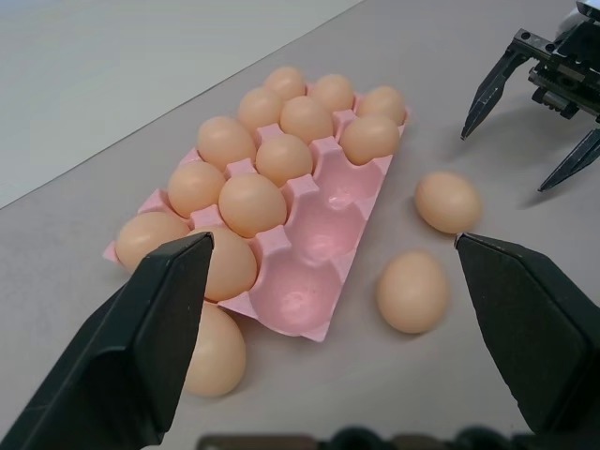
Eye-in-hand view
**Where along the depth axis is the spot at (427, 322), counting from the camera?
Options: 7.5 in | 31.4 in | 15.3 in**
7.5 in

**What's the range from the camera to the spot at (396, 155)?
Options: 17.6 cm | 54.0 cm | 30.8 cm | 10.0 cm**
30.8 cm

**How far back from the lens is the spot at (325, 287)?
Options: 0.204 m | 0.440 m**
0.204 m

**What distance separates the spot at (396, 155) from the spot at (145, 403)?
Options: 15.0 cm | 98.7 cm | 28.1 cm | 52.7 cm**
28.1 cm

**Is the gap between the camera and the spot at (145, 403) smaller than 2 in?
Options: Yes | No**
No

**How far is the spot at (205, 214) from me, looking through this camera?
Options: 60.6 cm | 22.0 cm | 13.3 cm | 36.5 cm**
22.0 cm

